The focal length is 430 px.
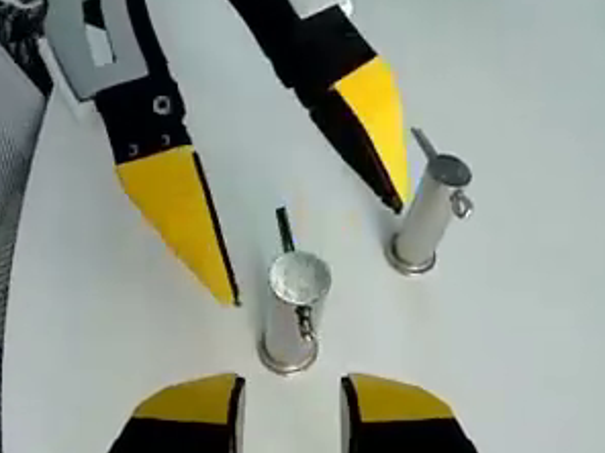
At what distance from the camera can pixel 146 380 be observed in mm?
169

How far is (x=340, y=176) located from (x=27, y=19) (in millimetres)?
801

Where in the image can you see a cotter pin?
(287, 233)

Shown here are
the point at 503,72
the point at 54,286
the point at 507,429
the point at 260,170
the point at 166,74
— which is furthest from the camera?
the point at 503,72

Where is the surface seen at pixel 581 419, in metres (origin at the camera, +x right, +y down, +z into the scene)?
(0.139, 0.098, 0.167)

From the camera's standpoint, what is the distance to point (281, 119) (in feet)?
0.920

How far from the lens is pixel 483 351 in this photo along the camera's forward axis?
190mm

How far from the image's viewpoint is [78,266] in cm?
19.9

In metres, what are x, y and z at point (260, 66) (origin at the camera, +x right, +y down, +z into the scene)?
(-0.031, -0.124, 0.319)

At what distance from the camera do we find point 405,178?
5.35 inches

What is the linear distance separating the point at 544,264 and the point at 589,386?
0.254 feet

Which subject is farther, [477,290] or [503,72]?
[503,72]

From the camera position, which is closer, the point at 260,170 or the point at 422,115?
the point at 260,170

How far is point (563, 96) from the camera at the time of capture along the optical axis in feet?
1.121

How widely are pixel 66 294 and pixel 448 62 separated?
0.345 meters

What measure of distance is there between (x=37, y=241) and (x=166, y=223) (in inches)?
5.62

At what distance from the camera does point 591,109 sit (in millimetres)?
337

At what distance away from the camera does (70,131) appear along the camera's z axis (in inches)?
10.23
